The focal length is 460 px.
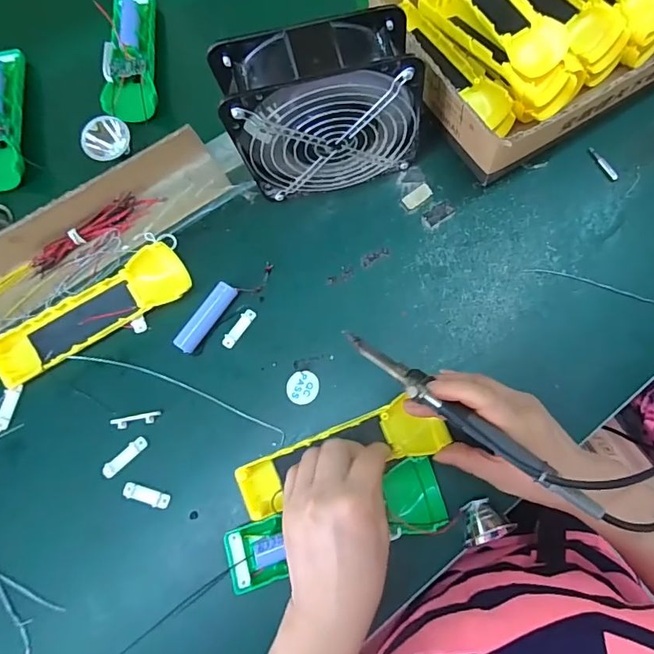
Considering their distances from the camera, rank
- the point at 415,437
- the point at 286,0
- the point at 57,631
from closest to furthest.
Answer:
the point at 415,437 < the point at 57,631 < the point at 286,0

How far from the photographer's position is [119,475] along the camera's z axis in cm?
42.2

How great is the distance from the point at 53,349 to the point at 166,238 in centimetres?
13.4

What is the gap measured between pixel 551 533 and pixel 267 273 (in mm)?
360

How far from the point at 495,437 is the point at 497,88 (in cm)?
30.8

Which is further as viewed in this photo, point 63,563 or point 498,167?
point 63,563

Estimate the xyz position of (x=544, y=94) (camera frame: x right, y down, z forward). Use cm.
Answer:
(20.3, -21.7, 37.6)

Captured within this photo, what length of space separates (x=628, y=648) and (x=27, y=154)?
646 mm

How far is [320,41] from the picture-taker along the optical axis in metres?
0.306

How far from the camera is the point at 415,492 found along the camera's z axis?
14.92 inches

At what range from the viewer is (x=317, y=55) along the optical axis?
0.995 ft

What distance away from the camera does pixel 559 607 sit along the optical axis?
0.264m

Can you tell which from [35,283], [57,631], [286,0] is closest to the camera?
[57,631]

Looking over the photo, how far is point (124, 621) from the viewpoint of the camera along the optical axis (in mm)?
408

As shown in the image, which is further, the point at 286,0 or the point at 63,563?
the point at 286,0

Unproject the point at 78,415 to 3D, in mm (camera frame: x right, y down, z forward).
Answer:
(-200, 68, 438)

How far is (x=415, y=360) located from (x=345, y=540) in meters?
0.160

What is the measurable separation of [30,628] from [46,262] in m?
0.289

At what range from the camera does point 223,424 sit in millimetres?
418

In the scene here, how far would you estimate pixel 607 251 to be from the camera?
397 mm

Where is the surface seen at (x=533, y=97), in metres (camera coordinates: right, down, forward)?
(0.186, -0.206, 0.362)

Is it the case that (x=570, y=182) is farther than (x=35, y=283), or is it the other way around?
(x=35, y=283)

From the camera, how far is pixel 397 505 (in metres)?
0.378
